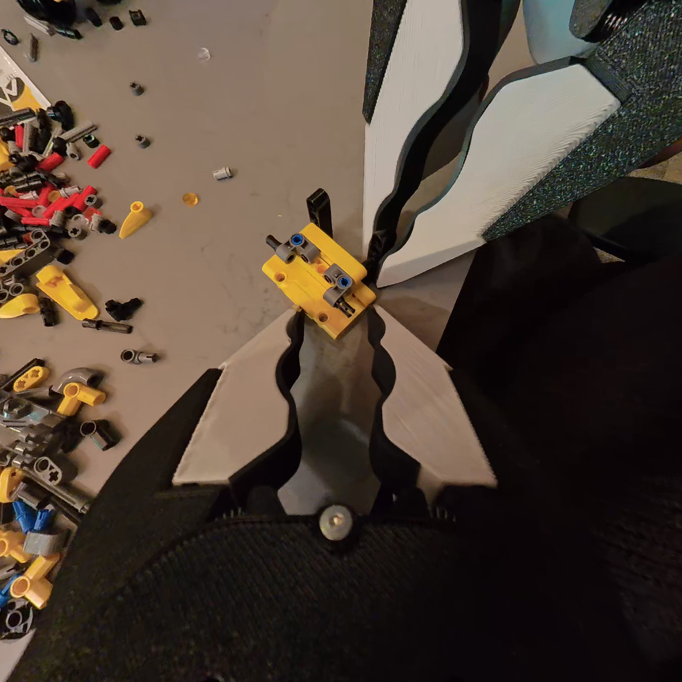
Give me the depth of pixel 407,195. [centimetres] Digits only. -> 12.0
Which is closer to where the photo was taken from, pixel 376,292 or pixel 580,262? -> pixel 376,292
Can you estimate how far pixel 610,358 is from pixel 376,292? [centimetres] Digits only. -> 12.3
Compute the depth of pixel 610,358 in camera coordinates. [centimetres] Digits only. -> 14.5
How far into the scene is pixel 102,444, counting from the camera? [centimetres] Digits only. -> 13.4
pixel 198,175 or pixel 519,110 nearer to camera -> pixel 519,110
